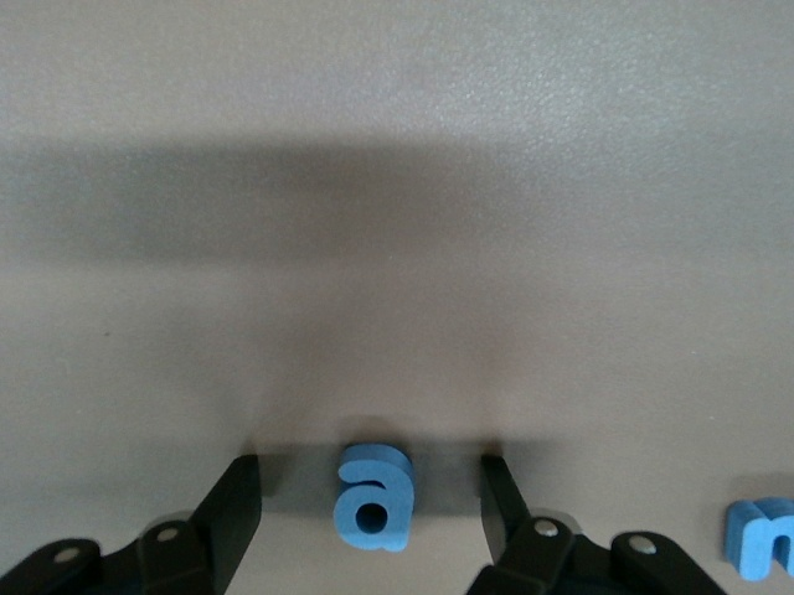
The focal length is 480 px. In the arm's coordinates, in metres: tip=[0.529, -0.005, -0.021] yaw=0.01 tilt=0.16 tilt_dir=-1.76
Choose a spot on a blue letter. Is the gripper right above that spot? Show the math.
Blue letter: pixel (374, 511)
Where the gripper would land: (368, 474)
Offset right in the image: about 0.003 m
Offset up in the image: about -0.003 m
Image right, in the arm's axes = (cos(yaw), sin(yaw)) = (cos(0.01), sin(0.01)) = (1.000, 0.010)
Image up, in the arm's axes = (-sin(yaw), cos(yaw)) = (-0.010, 1.000)
Move = offset right * image right + offset up * image up = 0.003 * (1.000, 0.010) + (-0.003) * (-0.010, 1.000) = (0.003, -0.003) m
Goal = tip + move = (0.529, -0.005) + (0.003, -0.003) = (0.532, -0.008) m
Length of the move = sqrt(0.003^2 + (-0.003)^2) = 0.004 m
Lined up (within 0.02 m)? 0.004 < 0.02, so yes
